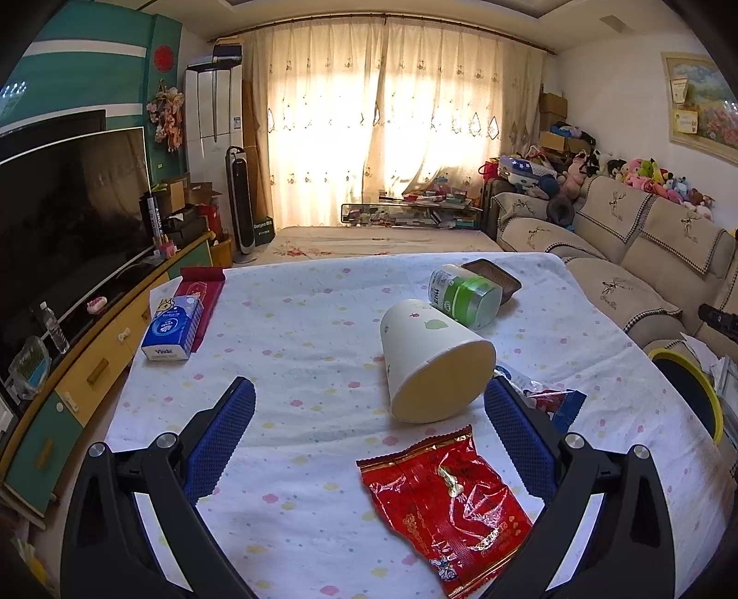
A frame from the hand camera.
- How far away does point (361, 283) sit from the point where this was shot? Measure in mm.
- Around 348 millimetres.
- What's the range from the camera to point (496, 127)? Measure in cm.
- Point (496, 127) sits about 220.7 centimetres away.
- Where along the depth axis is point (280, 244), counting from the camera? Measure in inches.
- 80.8 inches from the camera.
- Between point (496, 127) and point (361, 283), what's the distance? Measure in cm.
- Just about 284.5 centimetres.
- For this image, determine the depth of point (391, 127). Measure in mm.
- I'd say 2290 millimetres.
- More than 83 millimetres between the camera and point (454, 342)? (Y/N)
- Y
